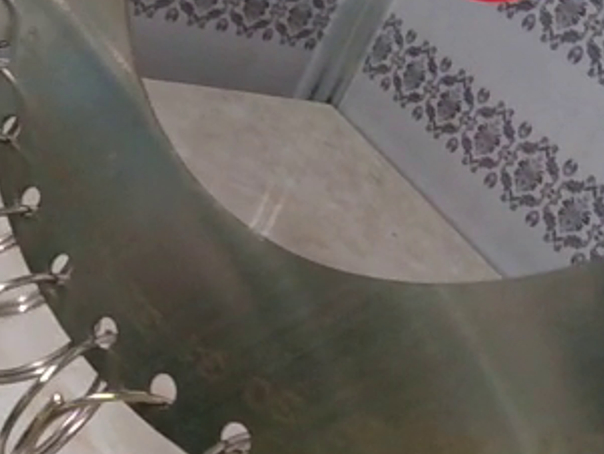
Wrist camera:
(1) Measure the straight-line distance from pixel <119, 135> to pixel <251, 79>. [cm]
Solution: roughly 80.3 centimetres
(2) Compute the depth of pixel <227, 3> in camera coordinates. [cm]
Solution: roughly 81.7 centimetres
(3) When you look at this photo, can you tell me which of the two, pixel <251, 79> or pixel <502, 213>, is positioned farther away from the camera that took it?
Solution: pixel <251, 79>
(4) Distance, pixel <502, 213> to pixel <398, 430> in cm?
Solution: roughly 70.9 centimetres
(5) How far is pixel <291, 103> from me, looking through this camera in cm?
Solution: roughly 84.6 centimetres
